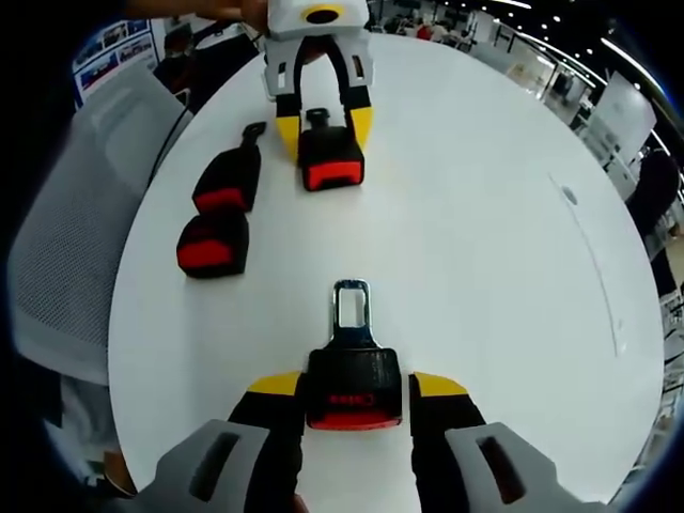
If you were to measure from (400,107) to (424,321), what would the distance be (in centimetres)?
30.2

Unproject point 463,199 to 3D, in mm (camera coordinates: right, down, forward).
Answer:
(111, -65, 195)

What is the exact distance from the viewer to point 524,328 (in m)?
0.144

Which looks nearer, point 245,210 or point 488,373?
point 488,373

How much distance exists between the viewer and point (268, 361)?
5.17 inches

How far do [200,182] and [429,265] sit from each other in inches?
7.89

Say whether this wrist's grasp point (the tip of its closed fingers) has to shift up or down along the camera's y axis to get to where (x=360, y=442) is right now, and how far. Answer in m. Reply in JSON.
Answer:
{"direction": "down", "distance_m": 0.050}

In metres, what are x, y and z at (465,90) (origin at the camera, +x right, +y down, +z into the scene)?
(0.270, -0.409, 0.358)

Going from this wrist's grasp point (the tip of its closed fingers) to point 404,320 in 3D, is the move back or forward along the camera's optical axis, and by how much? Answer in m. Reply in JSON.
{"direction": "forward", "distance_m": 0.021}

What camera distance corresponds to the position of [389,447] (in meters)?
0.110

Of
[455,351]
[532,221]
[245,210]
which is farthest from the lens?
[532,221]

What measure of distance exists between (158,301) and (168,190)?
141 mm

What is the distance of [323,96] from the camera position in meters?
0.282

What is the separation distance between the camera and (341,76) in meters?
0.159

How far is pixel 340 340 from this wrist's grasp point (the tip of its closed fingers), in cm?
2.0

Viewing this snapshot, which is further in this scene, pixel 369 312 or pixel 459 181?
pixel 459 181

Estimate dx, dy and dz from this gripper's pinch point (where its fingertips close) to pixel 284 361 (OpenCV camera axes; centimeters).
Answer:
(-4.5, -0.1, 0.7)

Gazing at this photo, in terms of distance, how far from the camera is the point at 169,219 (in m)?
0.177

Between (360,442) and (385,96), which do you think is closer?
(360,442)

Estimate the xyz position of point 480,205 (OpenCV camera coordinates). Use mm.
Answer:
(130, -60, 193)

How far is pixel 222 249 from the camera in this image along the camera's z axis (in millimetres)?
134

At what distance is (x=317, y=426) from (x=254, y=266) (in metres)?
0.117

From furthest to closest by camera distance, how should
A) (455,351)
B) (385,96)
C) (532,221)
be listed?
(385,96)
(532,221)
(455,351)

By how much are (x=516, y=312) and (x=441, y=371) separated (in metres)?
0.085

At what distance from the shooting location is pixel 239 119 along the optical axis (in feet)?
0.838

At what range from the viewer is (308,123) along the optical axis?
9.50 inches

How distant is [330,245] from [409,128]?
0.197m
